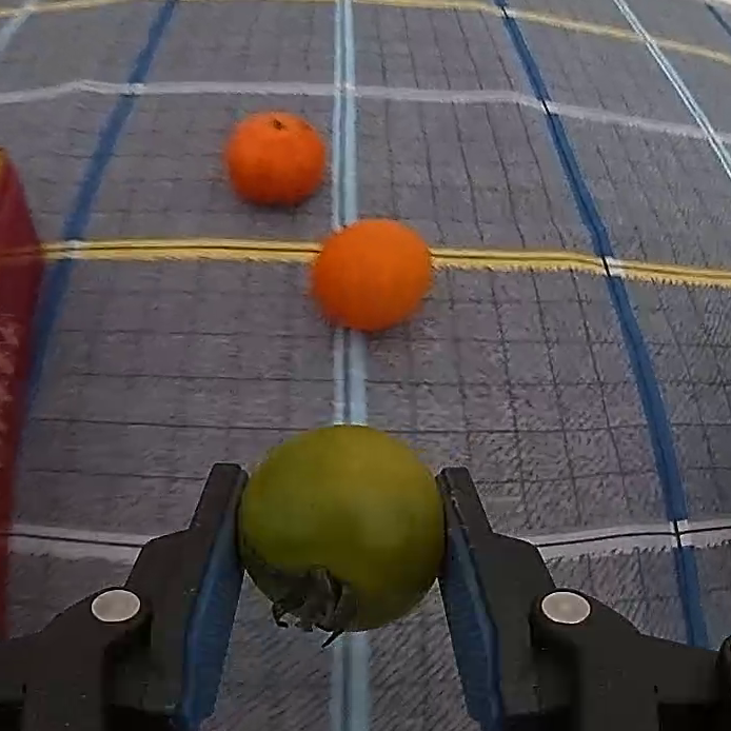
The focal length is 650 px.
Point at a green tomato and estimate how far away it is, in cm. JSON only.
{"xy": [341, 525], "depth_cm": 9.2}
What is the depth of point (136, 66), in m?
0.30
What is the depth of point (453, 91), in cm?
30.4
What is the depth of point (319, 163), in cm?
23.8
